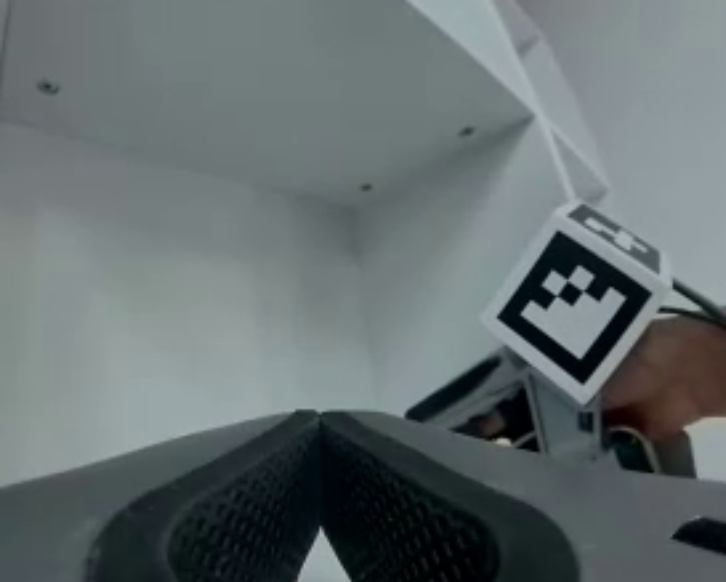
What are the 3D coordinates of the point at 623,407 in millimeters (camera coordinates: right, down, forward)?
(127, 60, 185)

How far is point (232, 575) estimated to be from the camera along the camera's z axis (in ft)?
0.254

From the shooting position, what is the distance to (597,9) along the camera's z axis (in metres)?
0.797

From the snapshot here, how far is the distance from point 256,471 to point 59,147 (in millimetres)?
301

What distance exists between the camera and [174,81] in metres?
0.220

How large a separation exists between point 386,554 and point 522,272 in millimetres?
136

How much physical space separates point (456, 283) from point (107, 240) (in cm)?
30.5

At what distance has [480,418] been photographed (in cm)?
21.6

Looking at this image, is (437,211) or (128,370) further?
(437,211)

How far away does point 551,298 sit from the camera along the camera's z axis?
7.05 inches

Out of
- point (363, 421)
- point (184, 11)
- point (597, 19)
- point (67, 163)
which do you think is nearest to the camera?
point (363, 421)

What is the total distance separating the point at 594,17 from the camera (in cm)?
80.5

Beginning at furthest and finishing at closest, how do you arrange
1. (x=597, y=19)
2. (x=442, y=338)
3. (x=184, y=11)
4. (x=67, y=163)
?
(x=597, y=19)
(x=442, y=338)
(x=67, y=163)
(x=184, y=11)

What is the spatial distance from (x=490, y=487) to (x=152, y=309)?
0.280 metres

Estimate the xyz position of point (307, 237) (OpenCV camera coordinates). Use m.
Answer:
(-0.058, -0.055, 0.417)

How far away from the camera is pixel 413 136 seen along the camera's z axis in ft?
1.105

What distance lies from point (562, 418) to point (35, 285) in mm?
322

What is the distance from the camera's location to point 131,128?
25.7 centimetres

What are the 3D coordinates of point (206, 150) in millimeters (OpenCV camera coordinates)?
(-131, -116, 305)

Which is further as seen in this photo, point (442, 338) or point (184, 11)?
point (442, 338)

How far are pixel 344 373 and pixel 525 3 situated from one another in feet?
3.679

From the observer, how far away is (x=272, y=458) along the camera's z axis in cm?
9.1

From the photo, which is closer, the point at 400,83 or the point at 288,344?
the point at 400,83
